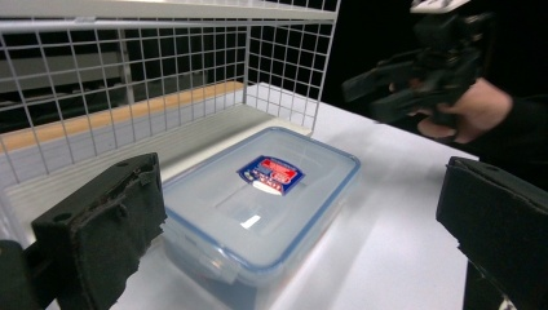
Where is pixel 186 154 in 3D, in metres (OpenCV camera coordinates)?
(-0.116, -0.001, 0.373)

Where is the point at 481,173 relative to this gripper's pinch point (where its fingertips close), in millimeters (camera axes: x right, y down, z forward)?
(46, -2, -39)

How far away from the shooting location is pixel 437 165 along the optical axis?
0.462m

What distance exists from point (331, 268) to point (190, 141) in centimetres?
25.7

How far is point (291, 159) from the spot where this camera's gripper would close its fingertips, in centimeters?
17.6

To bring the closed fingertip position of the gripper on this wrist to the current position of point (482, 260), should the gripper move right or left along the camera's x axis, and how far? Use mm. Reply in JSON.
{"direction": "right", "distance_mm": 45}

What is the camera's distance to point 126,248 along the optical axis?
0.231 feet

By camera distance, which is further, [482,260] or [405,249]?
[405,249]

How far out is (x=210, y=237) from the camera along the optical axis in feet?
0.622

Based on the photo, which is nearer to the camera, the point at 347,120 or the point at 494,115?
the point at 494,115

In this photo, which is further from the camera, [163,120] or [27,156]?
[163,120]

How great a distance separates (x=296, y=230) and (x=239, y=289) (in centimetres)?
5.7

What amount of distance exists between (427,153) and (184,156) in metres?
0.412

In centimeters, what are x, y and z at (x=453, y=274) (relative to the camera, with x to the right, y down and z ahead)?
(17.5, 11.7, 27.3)

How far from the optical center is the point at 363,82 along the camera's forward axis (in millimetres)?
334

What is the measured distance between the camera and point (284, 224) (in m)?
0.211

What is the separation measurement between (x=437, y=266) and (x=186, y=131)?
363 mm

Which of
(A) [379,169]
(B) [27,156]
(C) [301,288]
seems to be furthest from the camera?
(A) [379,169]

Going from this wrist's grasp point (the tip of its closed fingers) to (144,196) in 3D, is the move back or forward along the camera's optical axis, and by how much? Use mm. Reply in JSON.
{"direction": "back", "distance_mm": 34}

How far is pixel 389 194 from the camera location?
1.234 feet

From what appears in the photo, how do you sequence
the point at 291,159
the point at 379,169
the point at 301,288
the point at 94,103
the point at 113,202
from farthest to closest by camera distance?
the point at 94,103 > the point at 379,169 > the point at 291,159 > the point at 301,288 > the point at 113,202

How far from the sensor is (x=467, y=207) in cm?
7.7

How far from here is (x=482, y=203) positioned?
0.073 metres

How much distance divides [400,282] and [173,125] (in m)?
0.381

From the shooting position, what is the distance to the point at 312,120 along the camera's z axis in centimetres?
55.8

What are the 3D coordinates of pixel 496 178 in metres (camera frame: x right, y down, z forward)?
(0.057, 0.006, 0.071)

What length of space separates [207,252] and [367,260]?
16.7 cm
